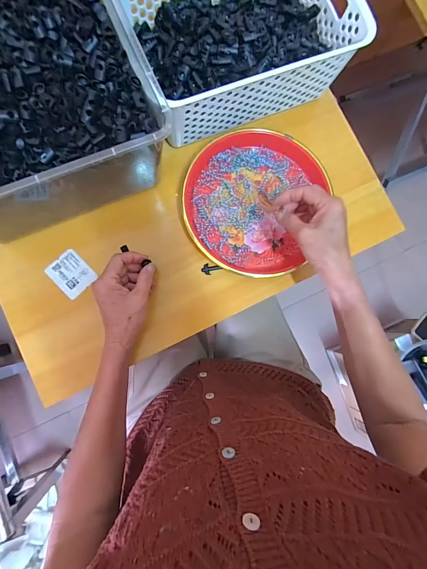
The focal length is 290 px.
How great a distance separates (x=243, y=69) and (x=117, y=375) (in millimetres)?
444

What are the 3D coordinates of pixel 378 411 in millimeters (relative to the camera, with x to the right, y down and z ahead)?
(196, 152, 346)

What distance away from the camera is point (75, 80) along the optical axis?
34.3cm

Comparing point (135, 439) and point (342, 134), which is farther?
point (342, 134)

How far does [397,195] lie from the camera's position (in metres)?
1.23

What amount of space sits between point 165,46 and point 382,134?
1056 millimetres

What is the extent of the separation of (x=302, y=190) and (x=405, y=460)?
323mm

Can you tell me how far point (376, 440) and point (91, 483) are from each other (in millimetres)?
334

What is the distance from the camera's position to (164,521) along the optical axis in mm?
208

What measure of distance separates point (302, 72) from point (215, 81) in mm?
117

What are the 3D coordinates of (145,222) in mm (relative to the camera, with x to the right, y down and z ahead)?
(-103, -93, 438)

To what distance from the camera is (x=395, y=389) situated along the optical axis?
33.2 centimetres

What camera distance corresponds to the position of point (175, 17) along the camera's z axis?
409 mm

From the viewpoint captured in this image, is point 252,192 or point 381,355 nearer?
point 381,355

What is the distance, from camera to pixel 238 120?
17.30 inches

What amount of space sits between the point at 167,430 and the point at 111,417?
7.1 centimetres

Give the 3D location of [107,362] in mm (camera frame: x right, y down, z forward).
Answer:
(-130, 96, 357)

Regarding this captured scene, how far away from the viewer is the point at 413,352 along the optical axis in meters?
0.73

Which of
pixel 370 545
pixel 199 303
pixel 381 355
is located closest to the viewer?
pixel 370 545

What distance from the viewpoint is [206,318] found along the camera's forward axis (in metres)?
0.43

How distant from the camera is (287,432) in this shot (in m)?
0.27

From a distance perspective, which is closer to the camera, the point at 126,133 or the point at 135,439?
the point at 126,133

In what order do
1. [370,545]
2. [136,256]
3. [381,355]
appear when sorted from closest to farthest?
[370,545]
[381,355]
[136,256]
